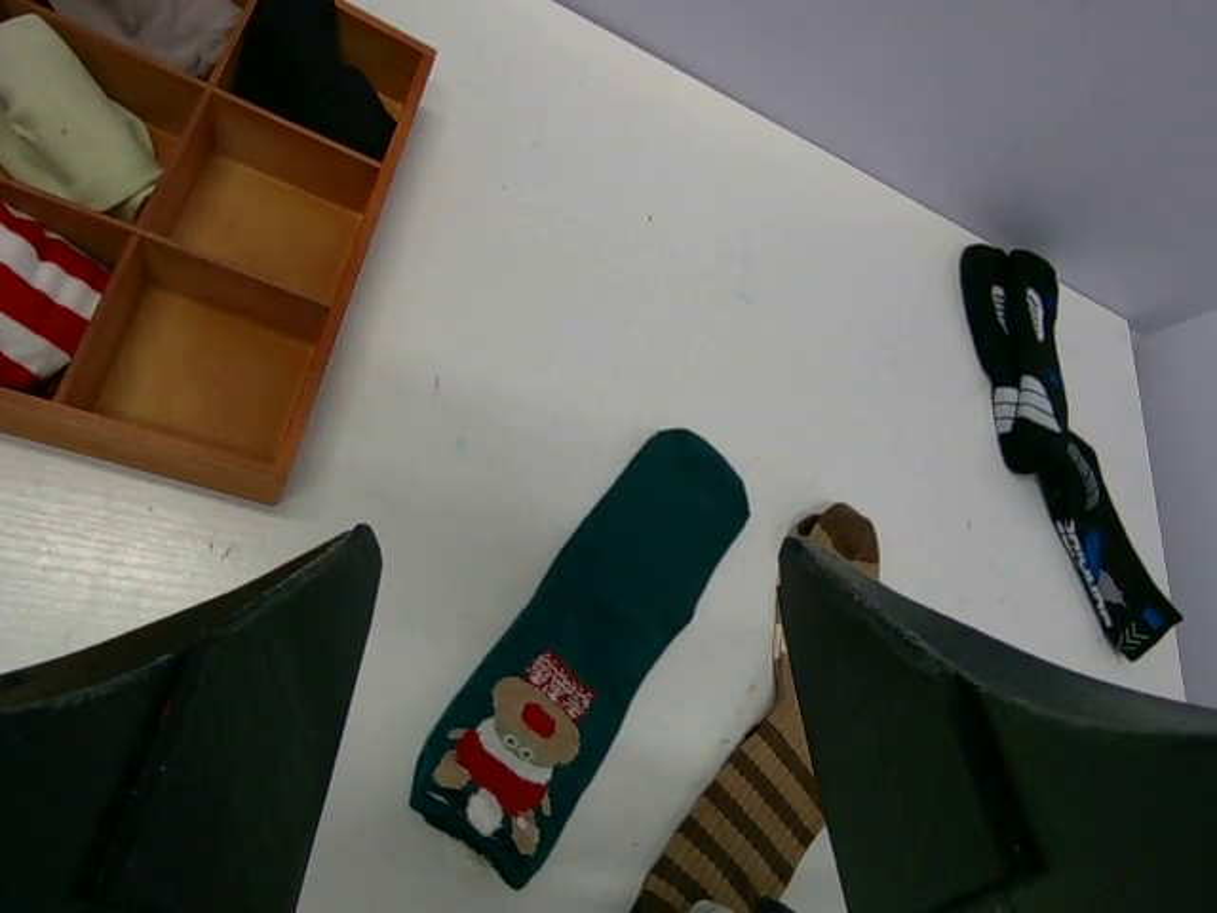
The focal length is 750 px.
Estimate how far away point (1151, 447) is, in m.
0.791
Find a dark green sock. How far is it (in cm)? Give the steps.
Pixel: (609, 628)
Edge pixels: (461, 839), (708, 444)
Apparent size = √((708 - 461)² + (839 - 444)²) = 466 px
True size ≈ 26.3 cm
Depth = focal length × true size / apparent size = 750 × 26.3 / 466 = 42.3 cm
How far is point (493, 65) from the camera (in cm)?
48.7
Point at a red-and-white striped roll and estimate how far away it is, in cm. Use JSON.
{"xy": [38, 314], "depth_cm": 29.7}
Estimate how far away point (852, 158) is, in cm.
63.9
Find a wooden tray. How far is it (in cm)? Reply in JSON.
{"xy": [172, 442], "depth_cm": 30.5}
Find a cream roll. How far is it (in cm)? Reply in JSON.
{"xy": [67, 124], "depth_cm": 31.6}
